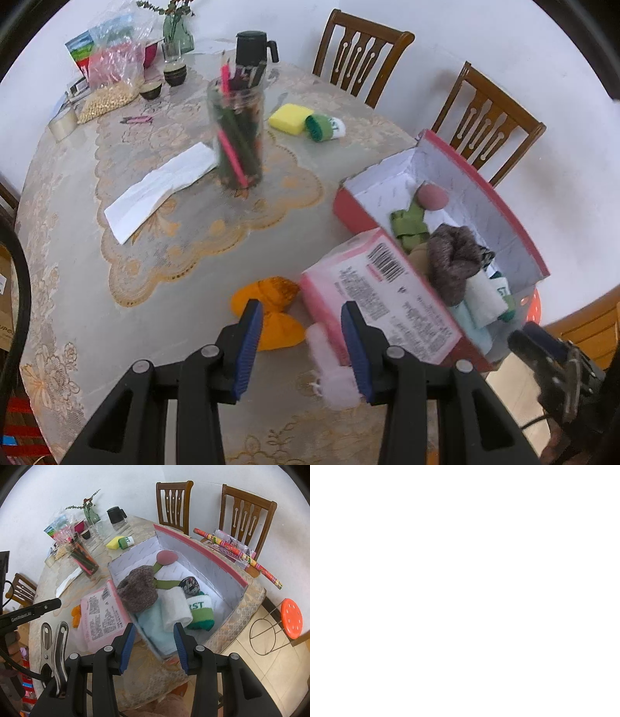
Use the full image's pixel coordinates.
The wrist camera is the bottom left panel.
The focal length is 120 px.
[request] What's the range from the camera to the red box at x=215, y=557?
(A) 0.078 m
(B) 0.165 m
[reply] (B) 0.165 m
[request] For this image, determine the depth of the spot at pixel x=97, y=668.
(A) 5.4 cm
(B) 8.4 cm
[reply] (A) 5.4 cm
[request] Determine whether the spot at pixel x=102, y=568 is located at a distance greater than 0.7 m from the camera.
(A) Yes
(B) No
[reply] (B) No
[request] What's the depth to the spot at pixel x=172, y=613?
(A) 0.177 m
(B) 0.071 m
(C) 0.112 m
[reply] (A) 0.177 m
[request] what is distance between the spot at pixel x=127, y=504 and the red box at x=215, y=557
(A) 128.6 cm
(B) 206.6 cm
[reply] (A) 128.6 cm
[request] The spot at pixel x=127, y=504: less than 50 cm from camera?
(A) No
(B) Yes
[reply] (A) No
